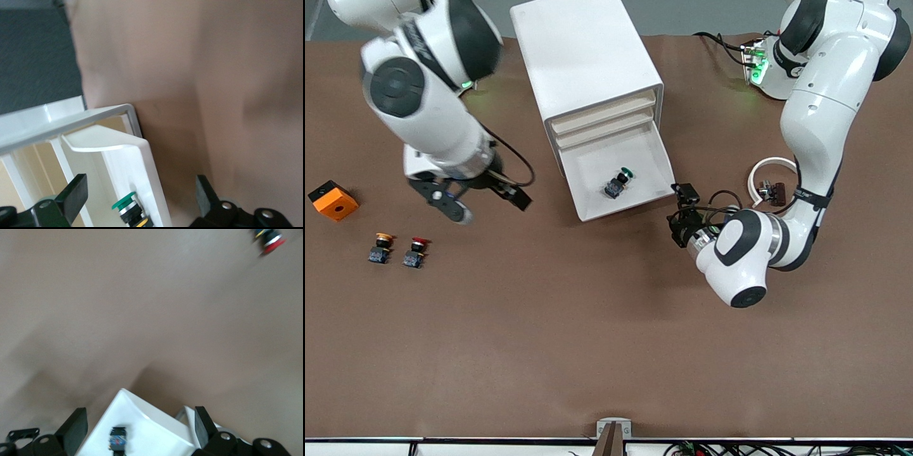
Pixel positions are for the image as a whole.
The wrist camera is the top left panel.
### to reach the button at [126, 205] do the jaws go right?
no

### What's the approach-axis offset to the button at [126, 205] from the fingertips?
14.1 centimetres in the pointing direction.

